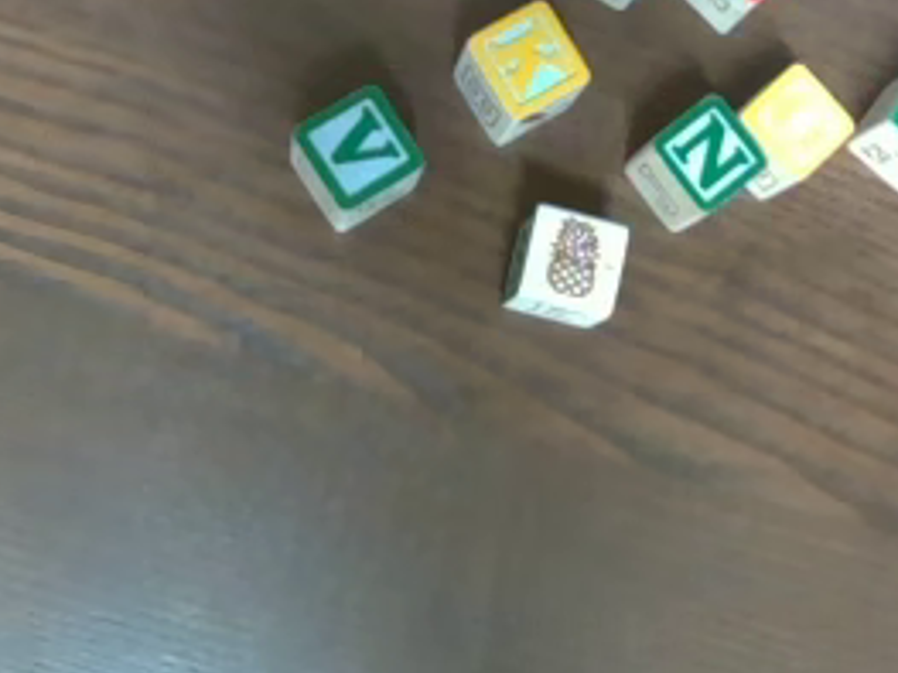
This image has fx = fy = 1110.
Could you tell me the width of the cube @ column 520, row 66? 1.5 inches
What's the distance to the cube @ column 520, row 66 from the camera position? 13.6 inches.
